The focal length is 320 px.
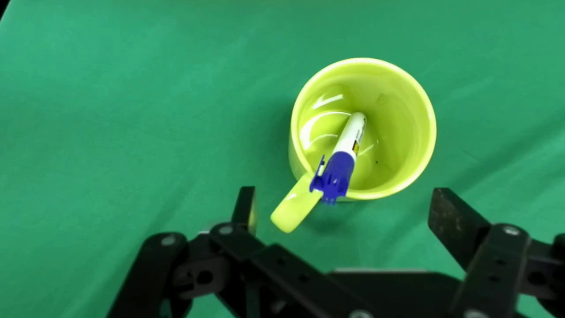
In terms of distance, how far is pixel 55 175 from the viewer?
0.907 feet

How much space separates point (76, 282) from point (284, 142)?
0.206m

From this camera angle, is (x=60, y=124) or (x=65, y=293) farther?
(x=60, y=124)

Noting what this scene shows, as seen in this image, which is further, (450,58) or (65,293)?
(450,58)

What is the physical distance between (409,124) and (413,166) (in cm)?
3.4

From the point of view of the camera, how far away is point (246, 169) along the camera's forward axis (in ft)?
0.929

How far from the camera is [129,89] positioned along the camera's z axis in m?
0.290

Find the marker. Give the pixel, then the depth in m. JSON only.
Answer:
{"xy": [339, 170], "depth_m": 0.174}

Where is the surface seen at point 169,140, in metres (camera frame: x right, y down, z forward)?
(-0.100, -0.018, 0.285)

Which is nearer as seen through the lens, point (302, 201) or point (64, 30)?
point (302, 201)

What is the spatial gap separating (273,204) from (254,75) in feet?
0.389

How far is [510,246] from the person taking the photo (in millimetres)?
103

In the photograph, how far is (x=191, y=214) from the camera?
27.5 centimetres

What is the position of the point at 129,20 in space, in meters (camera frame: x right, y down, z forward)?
(-0.143, -0.130, 0.300)

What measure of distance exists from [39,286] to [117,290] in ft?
0.202

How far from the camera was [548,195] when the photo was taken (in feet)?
0.941

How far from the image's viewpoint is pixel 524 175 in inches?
11.39

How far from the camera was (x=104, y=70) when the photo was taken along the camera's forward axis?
292 mm
